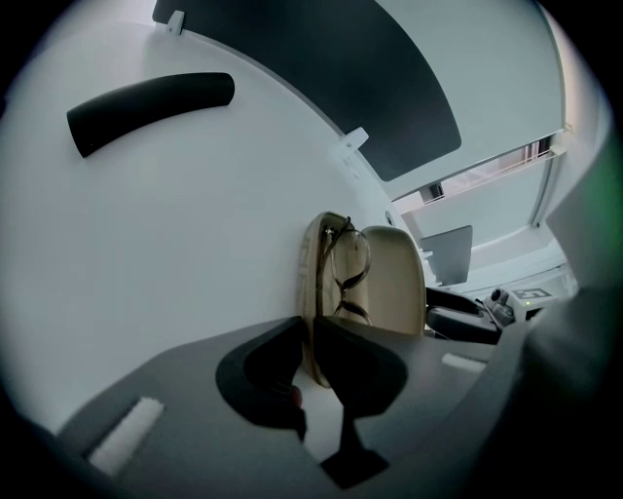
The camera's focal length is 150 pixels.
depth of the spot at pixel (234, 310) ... 9.3cm.
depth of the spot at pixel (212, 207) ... 10.0cm.
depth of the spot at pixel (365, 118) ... 24.8cm.
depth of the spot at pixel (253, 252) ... 11.4cm.
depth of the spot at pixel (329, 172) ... 22.5cm.
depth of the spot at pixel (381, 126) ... 25.3cm.
